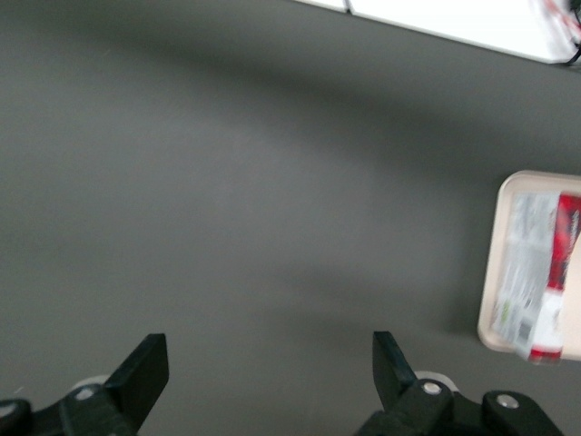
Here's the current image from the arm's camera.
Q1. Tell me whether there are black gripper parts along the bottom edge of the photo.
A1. Yes, black gripper parts are visible along the bottom edge.

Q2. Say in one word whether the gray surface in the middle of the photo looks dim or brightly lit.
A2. Dim

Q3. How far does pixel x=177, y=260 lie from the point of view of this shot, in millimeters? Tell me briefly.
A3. Somewhere near 540 millimetres.

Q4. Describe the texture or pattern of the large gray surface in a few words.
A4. Plain and smooth, with soft shadows

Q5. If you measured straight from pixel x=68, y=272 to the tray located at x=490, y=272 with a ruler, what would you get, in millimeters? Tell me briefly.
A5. Best guess: 650 millimetres.

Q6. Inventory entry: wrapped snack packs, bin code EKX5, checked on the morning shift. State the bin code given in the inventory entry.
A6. The bin code is EKX5.

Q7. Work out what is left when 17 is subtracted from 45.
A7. 28 is left

